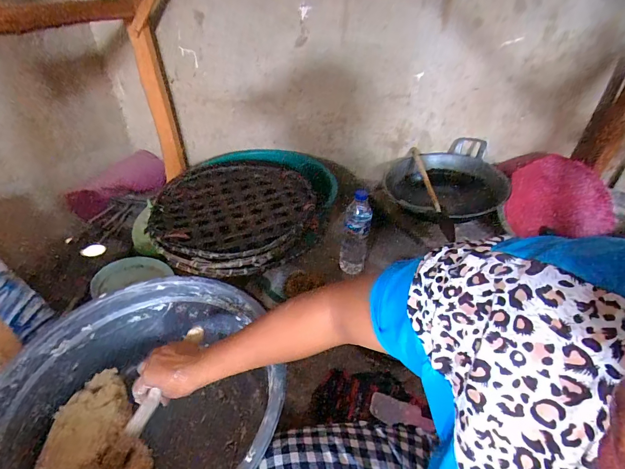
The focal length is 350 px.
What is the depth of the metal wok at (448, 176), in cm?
93.2
